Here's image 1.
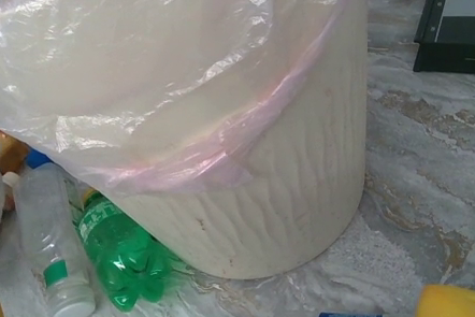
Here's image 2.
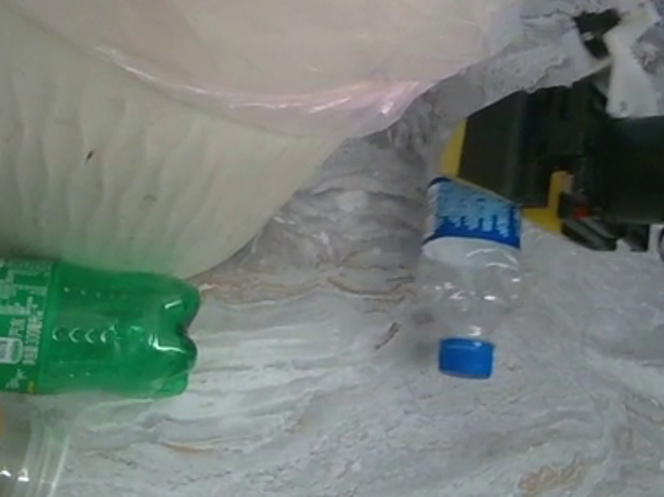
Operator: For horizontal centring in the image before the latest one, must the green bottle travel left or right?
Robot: Right
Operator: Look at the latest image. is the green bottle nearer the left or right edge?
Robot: Left
